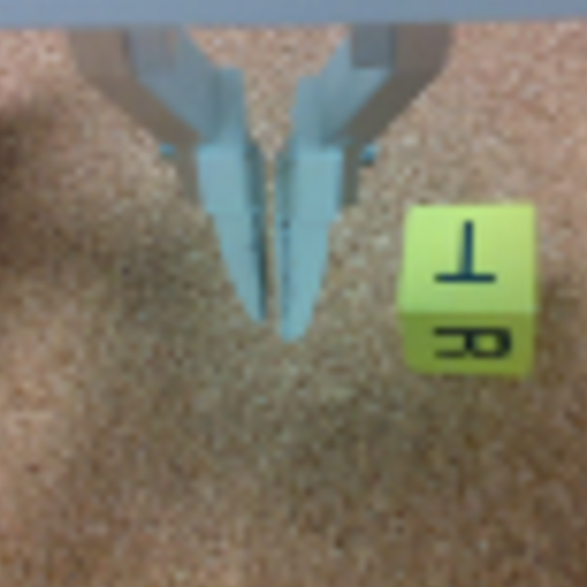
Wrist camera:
Q1. Could you work out the distance between the spot at (499, 476) and the spot at (49, 163)? Use cm.
A1. roughly 20 cm

Q2. the depth at the yellow block at (468, 293)? Use cm.
A2. roughly 20 cm

Q3. In this image, is the spot at (49, 163) over 20 cm away from the camera? (Y/N)
A3. Y

Q4. depth check: the spot at (445, 247) vs the spot at (125, 194), which is farther
A4. the spot at (125, 194)

Q5. Please compute the straight-line distance between the spot at (384, 491) and the yellow block at (468, 293). Use cm.
A5. roughly 6 cm

Q6. Quick one: depth of the spot at (484, 461)? Use cm.
A6. roughly 21 cm

Q7. How far is the spot at (445, 247) from the spot at (484, 461)? Use cm.
A7. roughly 6 cm

